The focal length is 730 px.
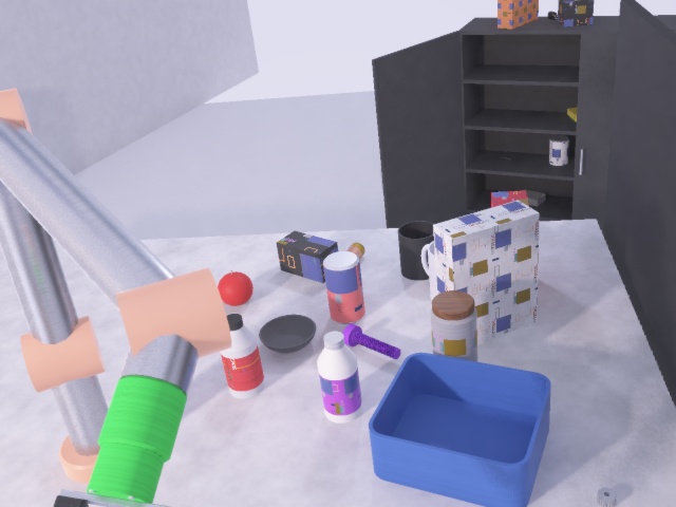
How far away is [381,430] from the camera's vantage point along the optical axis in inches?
40.68

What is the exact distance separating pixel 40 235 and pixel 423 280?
2.471ft

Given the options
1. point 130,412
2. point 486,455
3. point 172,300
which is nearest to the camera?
point 130,412

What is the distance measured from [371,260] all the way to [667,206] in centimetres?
60.7

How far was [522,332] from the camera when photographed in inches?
49.88

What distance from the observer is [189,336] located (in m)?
0.676

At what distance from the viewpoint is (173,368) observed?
2.161 feet

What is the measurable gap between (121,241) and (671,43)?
84.5cm

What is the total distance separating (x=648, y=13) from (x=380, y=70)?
139.7 centimetres

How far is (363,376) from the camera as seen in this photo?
1.209 m

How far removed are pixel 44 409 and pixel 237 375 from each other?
13.47 inches

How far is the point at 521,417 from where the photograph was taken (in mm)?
1080

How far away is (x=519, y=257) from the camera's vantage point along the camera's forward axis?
120.6cm

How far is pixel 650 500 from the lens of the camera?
930 mm

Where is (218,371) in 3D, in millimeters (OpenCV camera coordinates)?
(-208, 204, 1266)

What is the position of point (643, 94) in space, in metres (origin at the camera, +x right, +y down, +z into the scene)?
(0.521, -0.271, 1.244)

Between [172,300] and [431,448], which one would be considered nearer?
[172,300]

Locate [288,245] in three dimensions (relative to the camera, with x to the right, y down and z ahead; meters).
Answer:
(-0.101, -0.016, 1.497)

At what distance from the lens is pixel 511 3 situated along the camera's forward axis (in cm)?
266.2

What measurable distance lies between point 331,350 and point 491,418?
0.260 meters

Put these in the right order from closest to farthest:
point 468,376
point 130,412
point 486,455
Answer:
point 130,412 → point 486,455 → point 468,376

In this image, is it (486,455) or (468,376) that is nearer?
(486,455)

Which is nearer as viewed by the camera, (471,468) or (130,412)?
(130,412)
